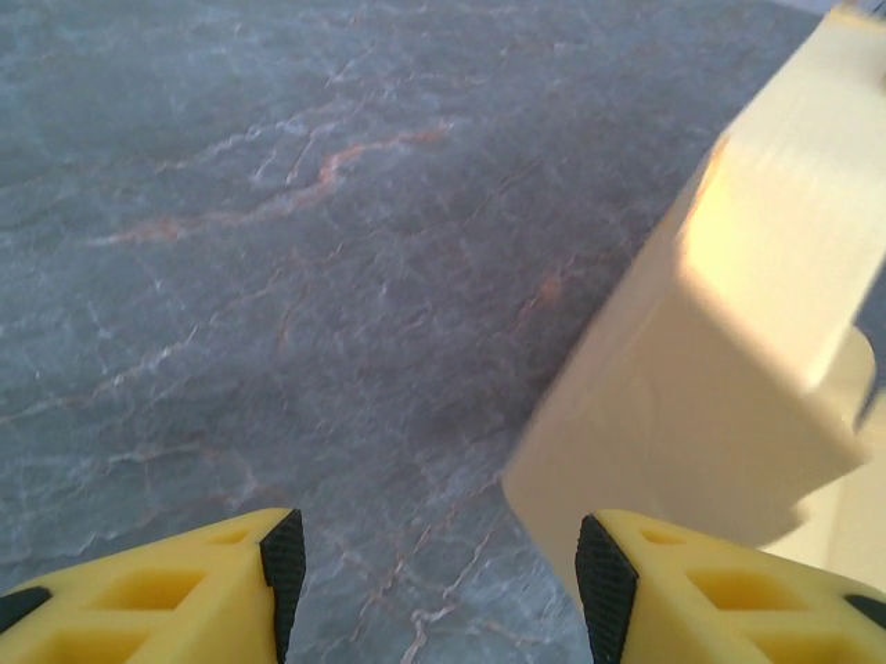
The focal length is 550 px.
Give the fingertip-relative position of the box near <720, 347>, gripper frame.
Right: 50 mm / up: 27 mm / forward: 20 mm
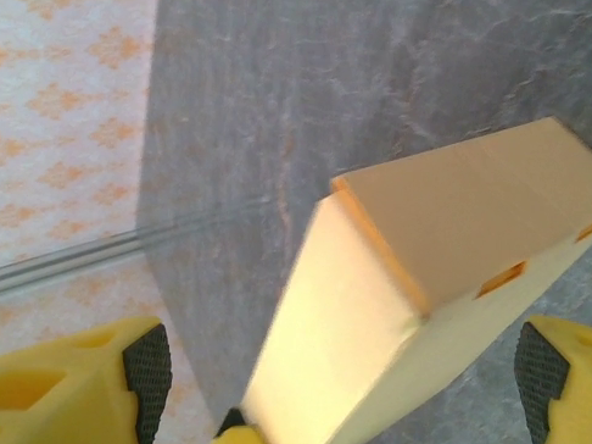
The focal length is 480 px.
Give the fingertip-relative position of the paper box near <433, 236>, gripper frame.
Right: 22 mm / up: 5 mm / forward: 27 mm
